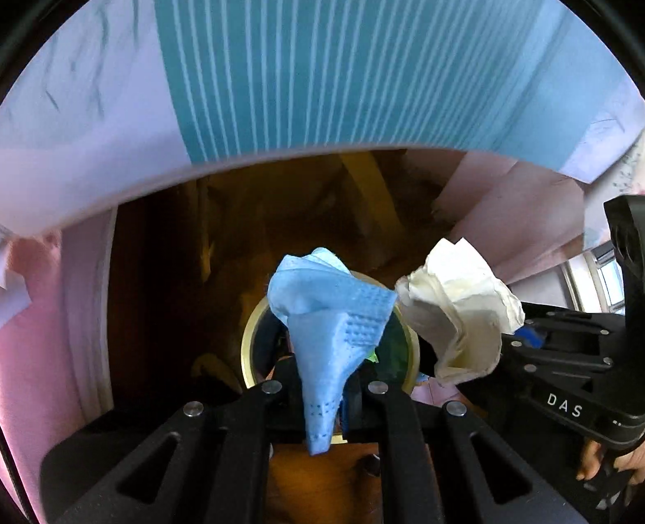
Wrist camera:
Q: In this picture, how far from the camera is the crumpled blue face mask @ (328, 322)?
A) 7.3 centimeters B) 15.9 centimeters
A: A
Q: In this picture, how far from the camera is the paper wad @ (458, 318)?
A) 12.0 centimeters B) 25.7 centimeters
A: A
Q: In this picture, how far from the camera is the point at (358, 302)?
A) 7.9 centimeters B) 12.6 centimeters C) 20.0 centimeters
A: A
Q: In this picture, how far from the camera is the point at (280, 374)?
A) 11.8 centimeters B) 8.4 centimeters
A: B
